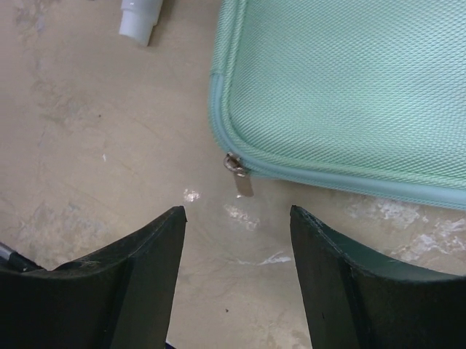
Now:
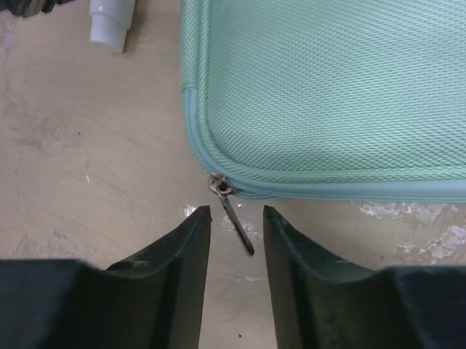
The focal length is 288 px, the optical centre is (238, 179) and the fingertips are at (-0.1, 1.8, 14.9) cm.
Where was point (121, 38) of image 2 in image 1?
[147, 33]
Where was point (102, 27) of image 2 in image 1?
[131, 22]
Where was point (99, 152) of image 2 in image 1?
[116, 134]
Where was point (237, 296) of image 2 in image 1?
[228, 276]
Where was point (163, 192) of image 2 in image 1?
[172, 177]
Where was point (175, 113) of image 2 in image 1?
[189, 107]
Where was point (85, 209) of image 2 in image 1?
[99, 185]
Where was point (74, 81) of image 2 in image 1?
[99, 67]
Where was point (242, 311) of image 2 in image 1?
[231, 289]
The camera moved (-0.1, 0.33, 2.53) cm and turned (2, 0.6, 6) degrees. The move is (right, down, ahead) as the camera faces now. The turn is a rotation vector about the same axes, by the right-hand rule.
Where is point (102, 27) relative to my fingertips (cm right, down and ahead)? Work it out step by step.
In image 1: (131, 22)
Lens distortion: small
With the camera's turn undone = (131, 22) rotated by (-2, -0.6, -6) degrees = (114, 46)
Parallax in y = 46 - 27 = 19 px
Pixels from centre = 46 - 179 = -133 px
Depth = (focal length * move down - pixels from centre * move ahead) / parallax = (288 * 0.33 - (-133) * 2.53) / 19 = (95.04 - (-336.49)) / 19 = 431.53 / 19 = 22.7 cm
Right of the camera ≈ -10.9 cm
Down from the camera ≈ -12.2 cm
From the fingertips = (right, down, depth) - fingertips = (-10.9, -12.2, 22.7) - (-0.1, 1.8, 14.9) = (-10.8, -14.0, 7.8) cm
Between the fingers? no
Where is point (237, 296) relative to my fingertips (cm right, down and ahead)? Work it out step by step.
In image 1: (228, 276)
Lens distortion: small
With the camera's turn undone = (228, 276) rotated by (-2, -0.6, -6) degrees = (236, 288)
Parallax in y = 288 - 296 = -8 px, too small to triangulate
Depth ≈ 21.8 cm
Right of the camera = (x - centre x) * depth / focal length = (237 - 238) * 21.8 / 288 = -0.1 cm
Down from the camera = (y - centre y) * depth / focal length = (296 - 179) * 21.8 / 288 = 8.9 cm
From the fingertips = (right, down, depth) - fingertips = (-0.1, 8.9, 21.8) - (-0.1, 1.8, 14.9) = (0.0, 7.1, 6.9) cm
Between the fingers? no
